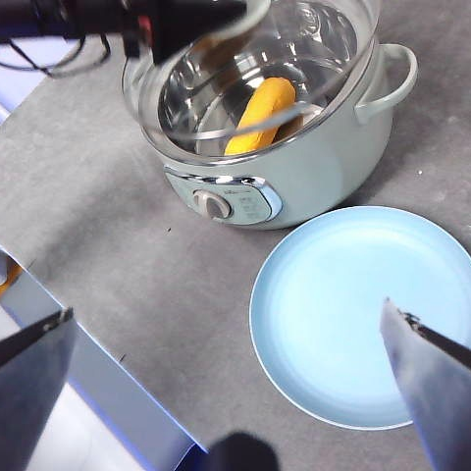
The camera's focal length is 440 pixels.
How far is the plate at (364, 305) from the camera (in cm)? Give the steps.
Real span ≈ 20.0 cm
Edges: (281, 393), (448, 234)
Apparent span = sqrt((448 - 281)^2 + (393 - 234)^2) = 231 px
Depth = focal length * real span / apparent span = 440 * 20.0 / 231 = 38.1 cm
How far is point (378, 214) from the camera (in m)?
0.424
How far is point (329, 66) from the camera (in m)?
0.476
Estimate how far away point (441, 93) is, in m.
0.488
